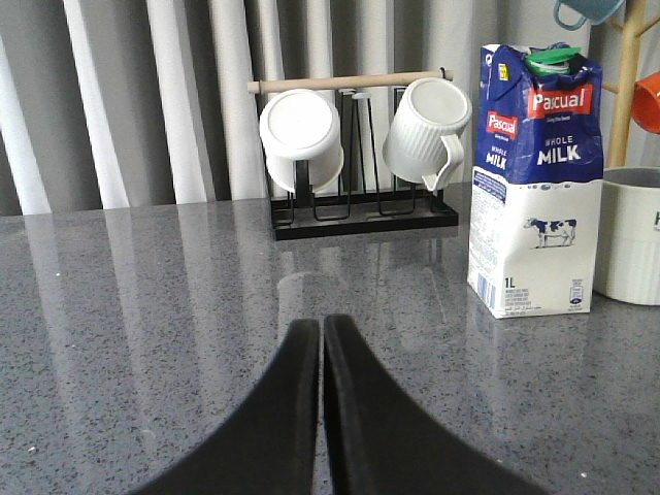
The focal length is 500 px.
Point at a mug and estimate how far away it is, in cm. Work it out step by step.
Pixel: (423, 150)
Edges: (411, 182), (451, 82)
Apparent span = √((451 − 411)² + (182 − 82)²) = 108 px
True span ≈ 11.7 cm
Depth = focal length × true span ÷ apparent span = 500 × 11.7 ÷ 108 = 54.2 cm
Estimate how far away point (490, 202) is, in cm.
38.7
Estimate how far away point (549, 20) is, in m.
0.74
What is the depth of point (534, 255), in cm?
36.7
